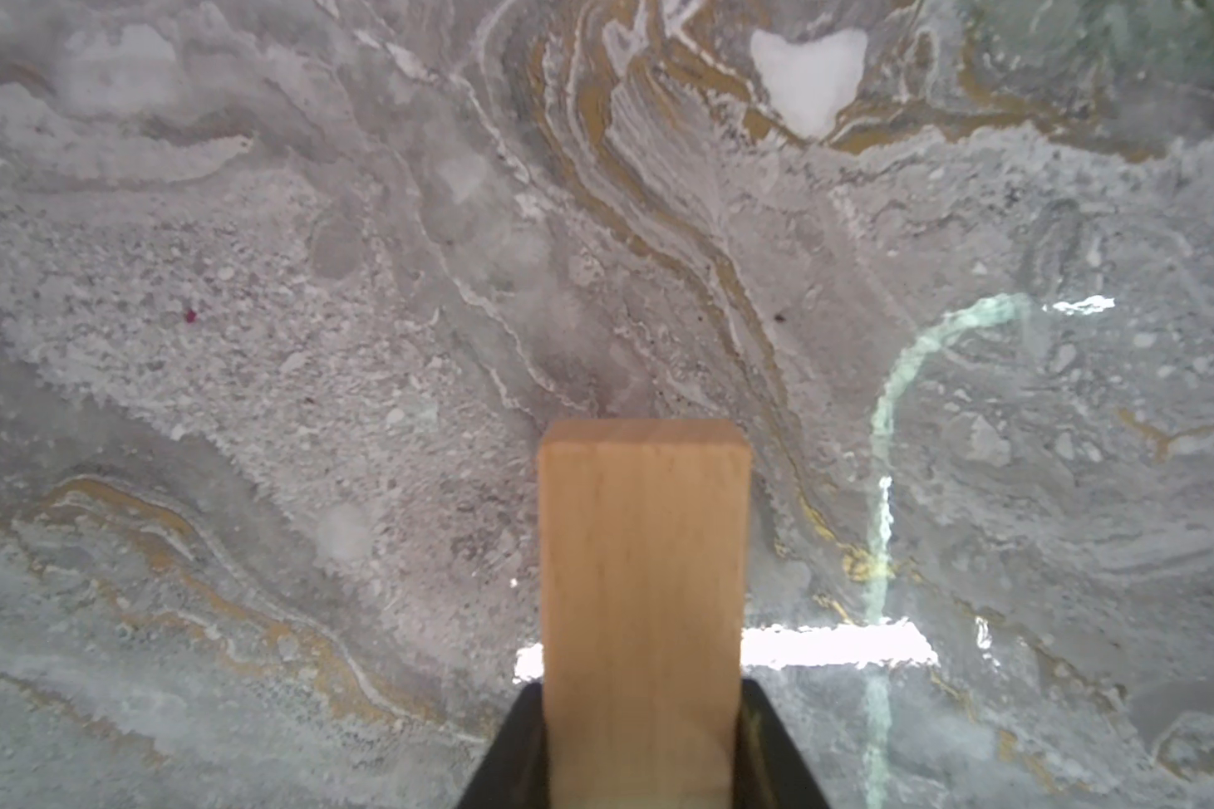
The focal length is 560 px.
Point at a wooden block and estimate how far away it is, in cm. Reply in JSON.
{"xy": [640, 483], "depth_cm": 7.6}
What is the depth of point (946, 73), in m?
0.103
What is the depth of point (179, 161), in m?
0.107
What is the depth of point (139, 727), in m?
0.126
